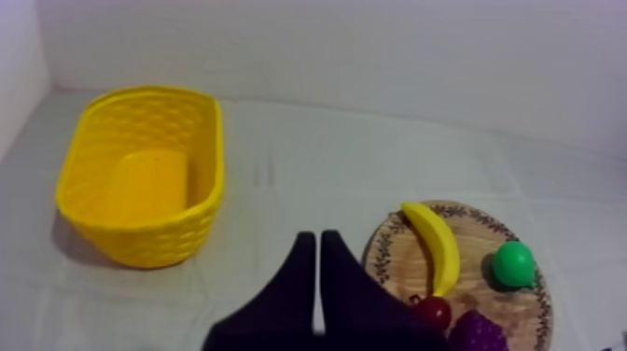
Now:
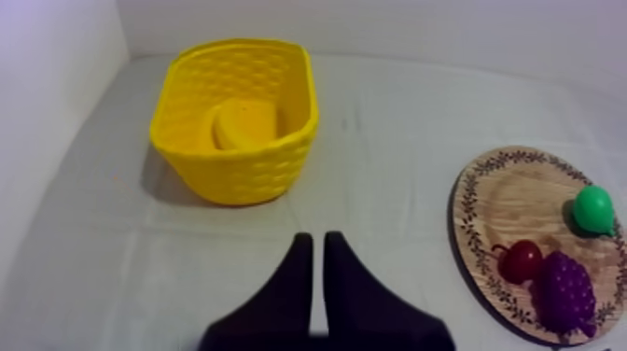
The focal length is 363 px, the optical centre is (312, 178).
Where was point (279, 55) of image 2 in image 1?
[191, 107]
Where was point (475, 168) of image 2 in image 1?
[390, 226]
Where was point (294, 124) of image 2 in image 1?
[203, 182]
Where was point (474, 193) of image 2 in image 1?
[387, 254]
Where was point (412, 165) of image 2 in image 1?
[325, 224]
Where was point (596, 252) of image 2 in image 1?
[516, 306]
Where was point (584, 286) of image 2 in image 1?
[500, 348]
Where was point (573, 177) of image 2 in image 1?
[494, 230]
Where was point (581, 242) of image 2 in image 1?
[500, 296]
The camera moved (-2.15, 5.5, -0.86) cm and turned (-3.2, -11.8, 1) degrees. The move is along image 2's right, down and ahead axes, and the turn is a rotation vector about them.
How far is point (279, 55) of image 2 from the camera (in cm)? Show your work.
In image 1: (191, 107)
Lens distortion: too large to triangulate
Estimated depth ≈ 50.6 cm
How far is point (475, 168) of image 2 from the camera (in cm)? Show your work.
In image 1: (390, 226)
Lens distortion: too large to triangulate
Estimated depth ≈ 49.5 cm
